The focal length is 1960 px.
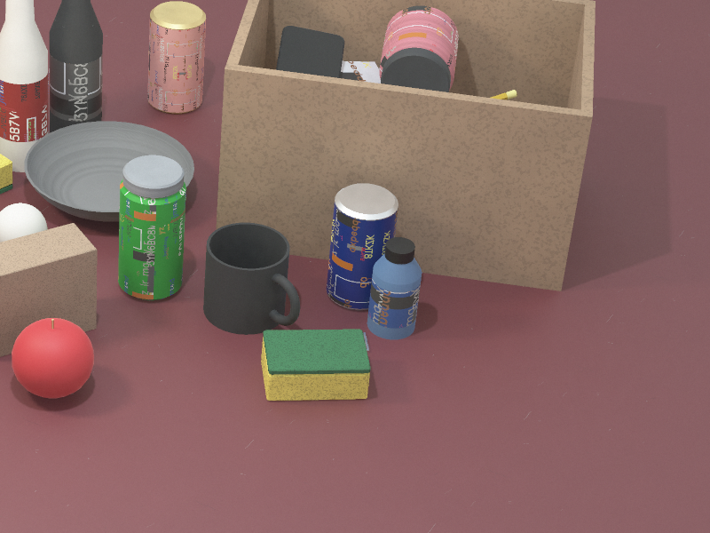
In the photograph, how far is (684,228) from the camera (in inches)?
88.29

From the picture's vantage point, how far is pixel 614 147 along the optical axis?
7.793 feet

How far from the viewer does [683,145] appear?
7.856 feet

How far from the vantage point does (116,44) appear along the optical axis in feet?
8.127

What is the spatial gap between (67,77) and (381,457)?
0.628m

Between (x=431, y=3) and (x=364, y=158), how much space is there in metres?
0.259

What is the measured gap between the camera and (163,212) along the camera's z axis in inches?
77.80

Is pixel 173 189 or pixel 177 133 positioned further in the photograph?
pixel 177 133

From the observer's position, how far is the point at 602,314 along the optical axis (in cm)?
209.3

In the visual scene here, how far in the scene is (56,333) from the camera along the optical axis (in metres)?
1.868

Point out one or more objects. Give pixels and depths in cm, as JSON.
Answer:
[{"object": "bottle", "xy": [395, 290], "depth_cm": 198.8}, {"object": "sponge", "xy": [315, 364], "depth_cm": 191.5}]

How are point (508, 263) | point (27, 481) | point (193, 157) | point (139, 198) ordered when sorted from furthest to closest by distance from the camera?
point (193, 157), point (508, 263), point (139, 198), point (27, 481)

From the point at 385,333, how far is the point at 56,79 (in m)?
0.506

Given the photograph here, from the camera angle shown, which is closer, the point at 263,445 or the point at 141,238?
the point at 263,445

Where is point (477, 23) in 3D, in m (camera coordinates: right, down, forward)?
(0.140, -0.276, 2.225)

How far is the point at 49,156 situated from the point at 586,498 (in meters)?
0.750

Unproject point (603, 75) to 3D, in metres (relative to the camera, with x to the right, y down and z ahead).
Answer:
(0.320, -0.247, 2.521)

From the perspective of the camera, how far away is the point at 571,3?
2198 mm
